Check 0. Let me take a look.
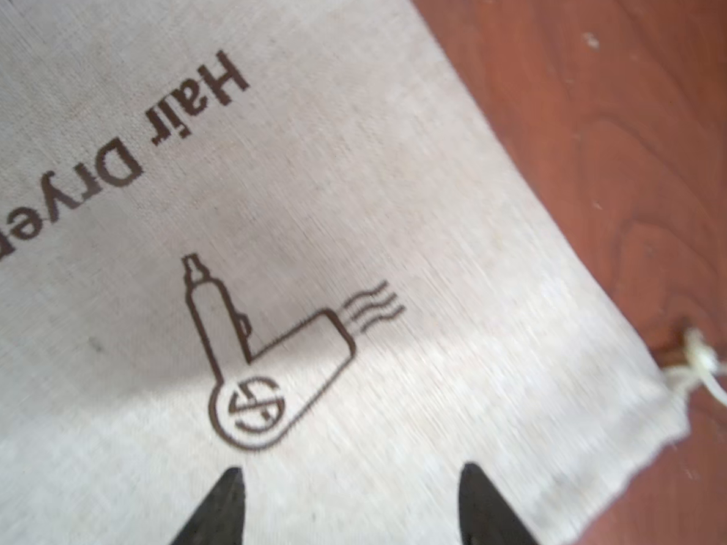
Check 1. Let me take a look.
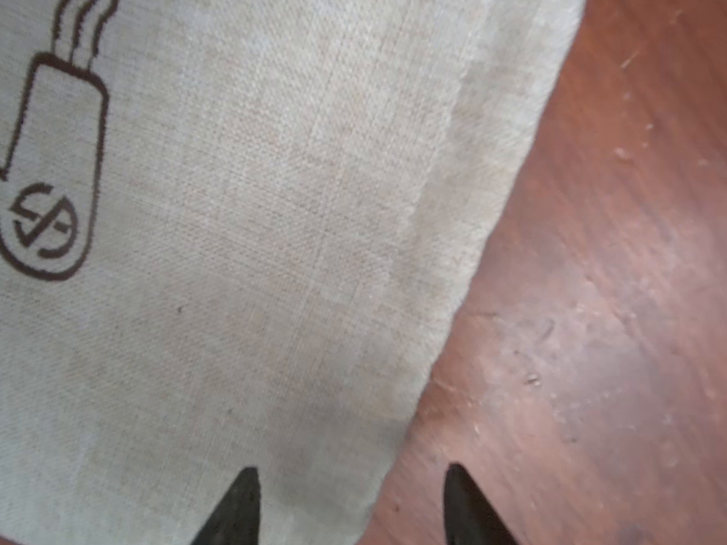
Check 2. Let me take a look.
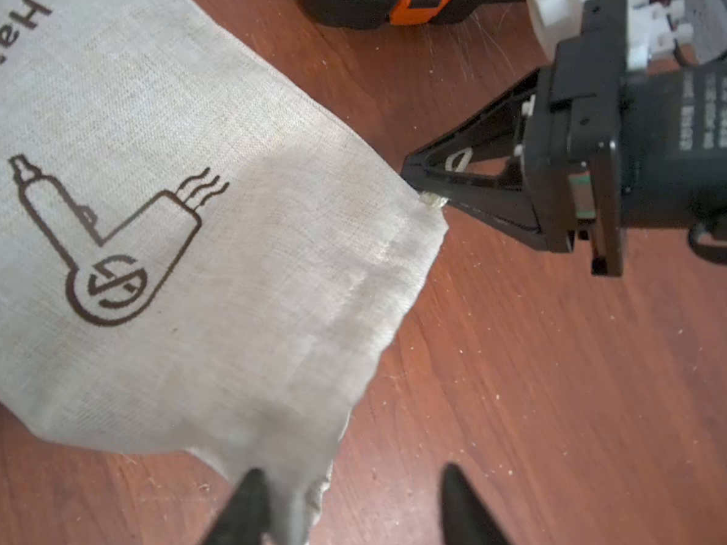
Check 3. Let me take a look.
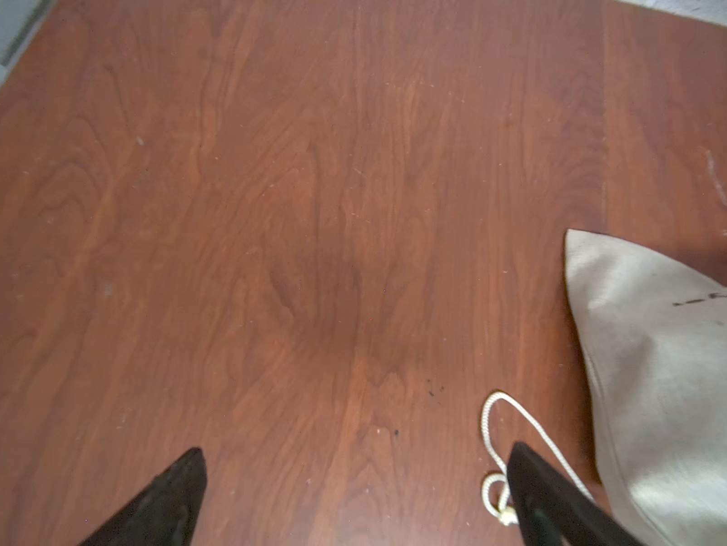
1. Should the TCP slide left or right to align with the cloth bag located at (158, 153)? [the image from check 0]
Left for the cloth bag located at (158, 153).
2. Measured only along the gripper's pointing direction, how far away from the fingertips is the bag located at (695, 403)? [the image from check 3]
The bag located at (695, 403) is 6 centimeters ahead.
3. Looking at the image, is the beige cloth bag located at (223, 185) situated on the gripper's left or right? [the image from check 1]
I'd say left.
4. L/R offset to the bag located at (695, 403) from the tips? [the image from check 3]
About 18 centimeters to the right.
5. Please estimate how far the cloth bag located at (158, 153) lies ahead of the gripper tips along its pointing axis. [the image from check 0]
7 centimeters along the approach axis.
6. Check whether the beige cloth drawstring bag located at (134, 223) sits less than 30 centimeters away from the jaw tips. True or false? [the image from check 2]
True
